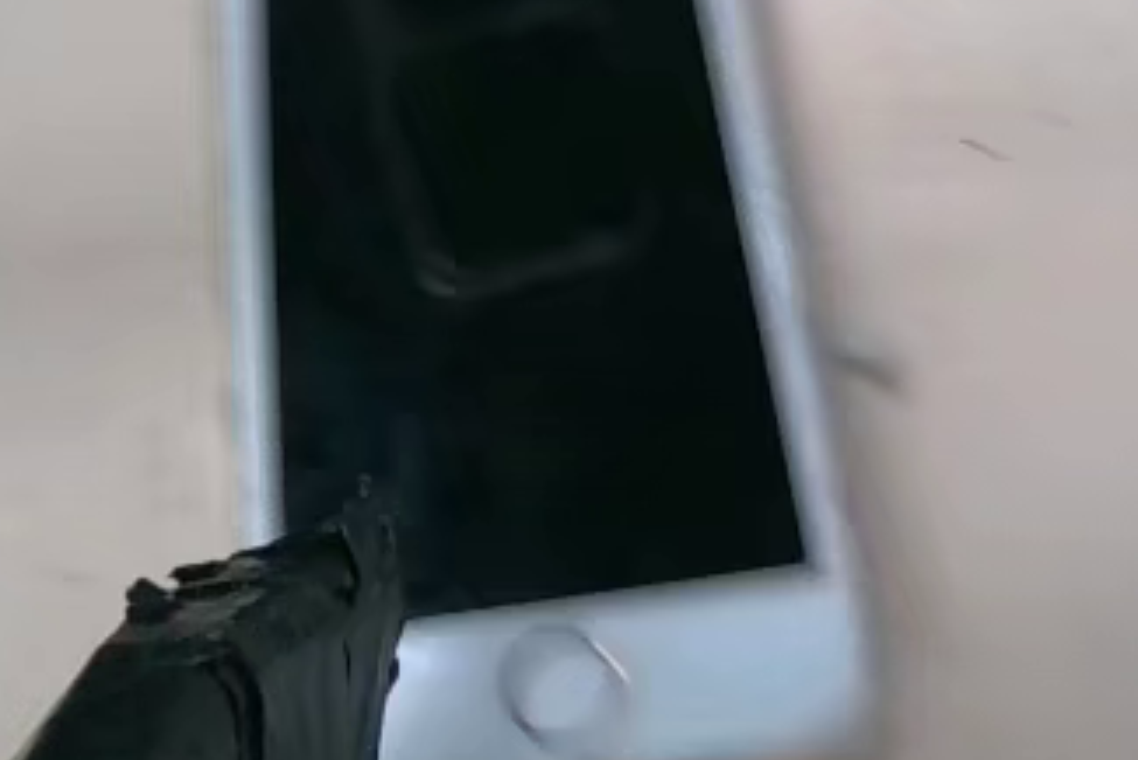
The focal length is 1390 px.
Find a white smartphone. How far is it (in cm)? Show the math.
Pixel: (519, 295)
Endpoints: (237, 311), (793, 240)
Size in pixels = √((793 − 237)² + (311 − 240)²) = 561 px
Real size ≈ 5.9 cm
Depth = focal length × real size / size in pixels = 1390 × 5.9 / 561 = 14.6 cm
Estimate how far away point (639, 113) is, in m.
0.15
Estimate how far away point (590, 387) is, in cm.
14.0
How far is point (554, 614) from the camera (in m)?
0.13
